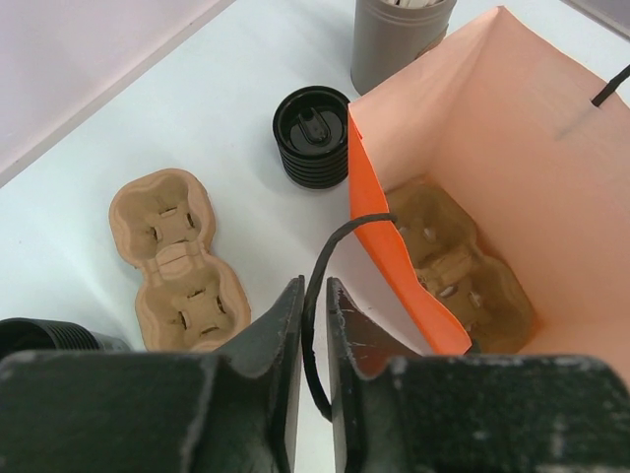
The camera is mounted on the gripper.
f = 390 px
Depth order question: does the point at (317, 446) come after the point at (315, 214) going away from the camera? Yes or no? no
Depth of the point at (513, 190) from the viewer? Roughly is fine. 33 cm
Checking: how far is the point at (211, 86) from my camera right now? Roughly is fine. 54 cm
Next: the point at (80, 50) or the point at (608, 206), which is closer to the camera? the point at (608, 206)
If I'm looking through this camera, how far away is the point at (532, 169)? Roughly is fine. 30 cm
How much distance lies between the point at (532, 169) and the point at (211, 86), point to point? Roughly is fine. 43 cm
